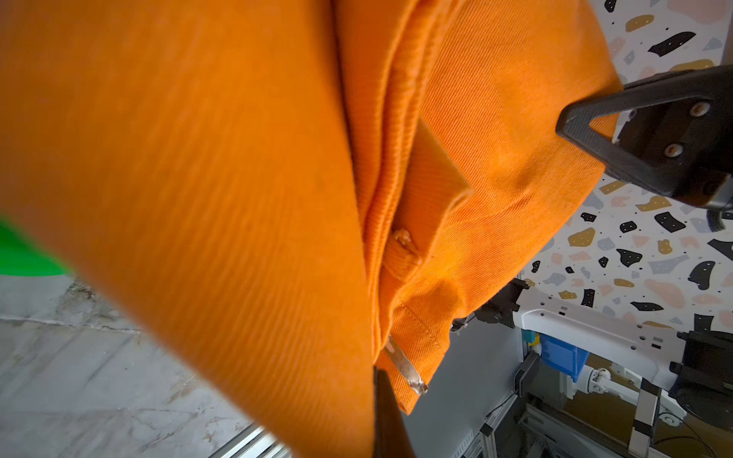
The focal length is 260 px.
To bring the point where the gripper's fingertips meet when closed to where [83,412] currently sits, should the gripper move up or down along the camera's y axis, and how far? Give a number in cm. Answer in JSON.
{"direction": "down", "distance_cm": 12.0}

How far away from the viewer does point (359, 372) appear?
67 mm

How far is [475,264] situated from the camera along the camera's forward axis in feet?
0.580

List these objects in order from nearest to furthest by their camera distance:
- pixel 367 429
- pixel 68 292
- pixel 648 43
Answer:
pixel 367 429 → pixel 68 292 → pixel 648 43

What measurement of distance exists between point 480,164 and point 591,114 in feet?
0.271

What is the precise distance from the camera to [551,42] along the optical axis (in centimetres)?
14.7

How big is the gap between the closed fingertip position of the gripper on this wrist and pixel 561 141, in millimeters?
175

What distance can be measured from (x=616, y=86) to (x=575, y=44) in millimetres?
46

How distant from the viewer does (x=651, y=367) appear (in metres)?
0.345

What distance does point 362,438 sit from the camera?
2.53 inches

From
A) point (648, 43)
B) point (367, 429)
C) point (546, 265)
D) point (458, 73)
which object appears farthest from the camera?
point (546, 265)

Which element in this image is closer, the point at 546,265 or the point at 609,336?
the point at 609,336

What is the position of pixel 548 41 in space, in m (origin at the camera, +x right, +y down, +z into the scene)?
(0.106, -0.102, 0.146)

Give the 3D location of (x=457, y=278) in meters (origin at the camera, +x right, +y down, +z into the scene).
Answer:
(0.064, 0.029, 0.174)

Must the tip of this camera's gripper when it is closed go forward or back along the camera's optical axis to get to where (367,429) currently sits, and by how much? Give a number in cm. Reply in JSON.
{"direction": "back", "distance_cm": 2.9}

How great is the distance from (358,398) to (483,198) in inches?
5.41

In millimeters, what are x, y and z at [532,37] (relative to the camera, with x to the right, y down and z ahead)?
(94, -101, 141)

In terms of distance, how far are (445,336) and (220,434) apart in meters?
0.353

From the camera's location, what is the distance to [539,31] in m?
0.142

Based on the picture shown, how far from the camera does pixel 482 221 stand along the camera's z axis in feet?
0.565

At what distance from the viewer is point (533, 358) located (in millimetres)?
836

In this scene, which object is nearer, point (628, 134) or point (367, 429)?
point (367, 429)

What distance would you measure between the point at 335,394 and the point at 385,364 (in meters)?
0.087

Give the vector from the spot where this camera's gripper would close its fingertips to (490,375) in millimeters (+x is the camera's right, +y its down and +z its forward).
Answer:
(363, 330, 638)

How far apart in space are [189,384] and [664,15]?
89.0cm

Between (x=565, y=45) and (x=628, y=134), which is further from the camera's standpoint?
(x=628, y=134)

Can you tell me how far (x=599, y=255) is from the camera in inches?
24.39
